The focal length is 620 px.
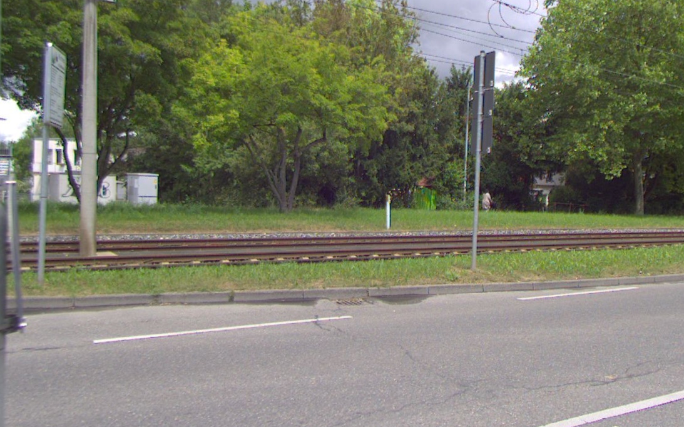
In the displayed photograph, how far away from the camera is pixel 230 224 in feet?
62.6

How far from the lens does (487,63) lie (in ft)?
34.5

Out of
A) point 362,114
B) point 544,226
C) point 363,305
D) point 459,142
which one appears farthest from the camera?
point 459,142

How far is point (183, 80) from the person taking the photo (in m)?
21.2

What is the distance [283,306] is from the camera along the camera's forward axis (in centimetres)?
792

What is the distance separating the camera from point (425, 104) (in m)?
36.1

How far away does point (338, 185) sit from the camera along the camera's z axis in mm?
34971

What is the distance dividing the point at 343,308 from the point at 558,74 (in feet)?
114

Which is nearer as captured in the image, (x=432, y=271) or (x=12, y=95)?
(x=432, y=271)

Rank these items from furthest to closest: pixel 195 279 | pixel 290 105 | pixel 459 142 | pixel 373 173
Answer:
pixel 459 142 > pixel 373 173 > pixel 290 105 > pixel 195 279

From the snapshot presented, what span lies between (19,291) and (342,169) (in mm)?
27267

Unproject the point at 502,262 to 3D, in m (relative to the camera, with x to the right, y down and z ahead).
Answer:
(2.91, 0.85, 11.06)

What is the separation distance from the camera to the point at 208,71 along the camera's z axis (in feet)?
69.8

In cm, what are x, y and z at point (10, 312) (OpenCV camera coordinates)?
(-383, 111, 728)

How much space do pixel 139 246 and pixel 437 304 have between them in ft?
29.8

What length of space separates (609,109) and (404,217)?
1763cm

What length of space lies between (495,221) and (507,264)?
557 inches

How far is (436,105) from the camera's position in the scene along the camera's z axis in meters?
36.2

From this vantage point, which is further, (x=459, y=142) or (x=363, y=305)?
(x=459, y=142)

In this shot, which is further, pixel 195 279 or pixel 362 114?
pixel 362 114

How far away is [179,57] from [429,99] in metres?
18.1

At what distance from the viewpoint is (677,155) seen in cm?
3992

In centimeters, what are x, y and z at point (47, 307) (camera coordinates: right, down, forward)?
(-361, 111, 769)
